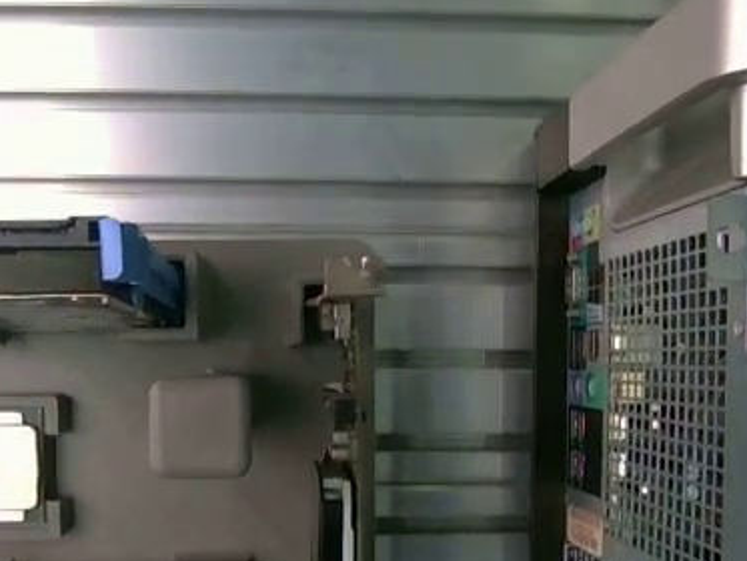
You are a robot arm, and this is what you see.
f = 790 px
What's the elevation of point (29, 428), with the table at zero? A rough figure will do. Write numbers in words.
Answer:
One inch
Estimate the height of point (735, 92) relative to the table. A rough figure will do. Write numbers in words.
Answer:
Six inches
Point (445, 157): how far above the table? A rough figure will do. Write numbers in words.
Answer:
Zero inches
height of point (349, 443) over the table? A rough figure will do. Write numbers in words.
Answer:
Three inches
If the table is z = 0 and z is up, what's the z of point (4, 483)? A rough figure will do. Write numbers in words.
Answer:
One inch
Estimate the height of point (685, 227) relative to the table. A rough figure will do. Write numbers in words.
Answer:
Five inches
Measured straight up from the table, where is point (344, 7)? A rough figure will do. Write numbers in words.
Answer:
Zero inches
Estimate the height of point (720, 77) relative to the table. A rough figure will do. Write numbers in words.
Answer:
Six inches
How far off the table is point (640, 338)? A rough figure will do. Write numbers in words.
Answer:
Three inches
